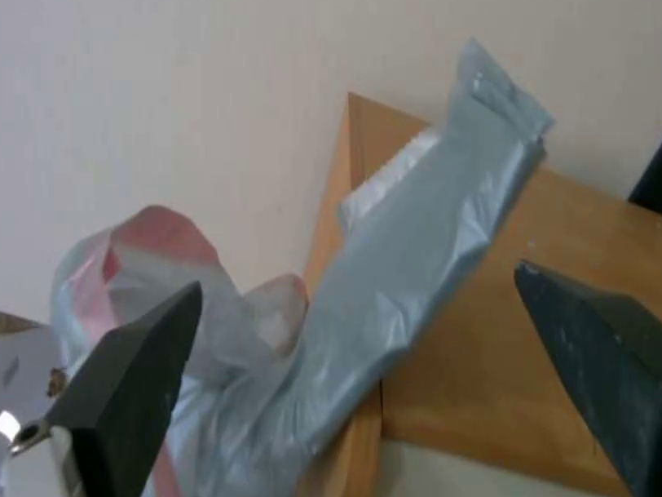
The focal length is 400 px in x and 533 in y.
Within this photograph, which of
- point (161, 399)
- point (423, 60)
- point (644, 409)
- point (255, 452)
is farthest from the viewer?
point (423, 60)

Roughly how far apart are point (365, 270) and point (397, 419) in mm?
54

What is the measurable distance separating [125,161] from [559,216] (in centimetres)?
50.7

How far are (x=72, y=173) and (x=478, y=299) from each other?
0.50 meters

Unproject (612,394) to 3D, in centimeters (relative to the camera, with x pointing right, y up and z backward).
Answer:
(6.1, -2.4, -8.6)

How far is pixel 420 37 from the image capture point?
0.44 meters

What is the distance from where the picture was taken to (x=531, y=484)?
0.20m

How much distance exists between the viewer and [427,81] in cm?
46.0

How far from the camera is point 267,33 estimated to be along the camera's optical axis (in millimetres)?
435

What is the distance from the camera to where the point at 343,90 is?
0.46m

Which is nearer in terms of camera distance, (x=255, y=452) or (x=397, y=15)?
(x=255, y=452)

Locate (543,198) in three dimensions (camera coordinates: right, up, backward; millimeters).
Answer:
(233, 41, -433)

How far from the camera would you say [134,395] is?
88 millimetres

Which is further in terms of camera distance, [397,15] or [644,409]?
[397,15]

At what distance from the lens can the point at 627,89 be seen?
468 millimetres

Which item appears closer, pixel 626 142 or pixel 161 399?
pixel 161 399

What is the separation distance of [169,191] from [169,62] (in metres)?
0.13

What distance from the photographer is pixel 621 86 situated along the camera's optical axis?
18.36 inches

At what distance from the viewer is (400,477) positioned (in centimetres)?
19.7

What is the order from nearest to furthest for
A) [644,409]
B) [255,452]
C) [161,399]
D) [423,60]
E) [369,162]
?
[644,409]
[161,399]
[255,452]
[369,162]
[423,60]

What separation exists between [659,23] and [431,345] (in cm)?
44.2

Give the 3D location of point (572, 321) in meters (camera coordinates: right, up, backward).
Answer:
(0.060, -0.013, -0.098)

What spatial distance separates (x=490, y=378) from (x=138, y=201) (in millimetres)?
469
